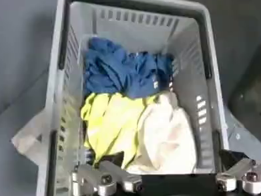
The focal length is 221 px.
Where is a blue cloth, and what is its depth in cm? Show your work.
Position in the image: (120, 68)
Opposite edges: (84, 64), (172, 75)
Size in pixels = √((172 - 84)² + (75 - 64)²) = 89 px
Real size ≈ 22.9 cm
Depth = focal length · real size / size in pixels = 221 · 22.9 / 89 = 56.9 cm
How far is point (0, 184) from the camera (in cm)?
48.9
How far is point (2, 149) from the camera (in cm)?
51.2
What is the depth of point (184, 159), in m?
0.462
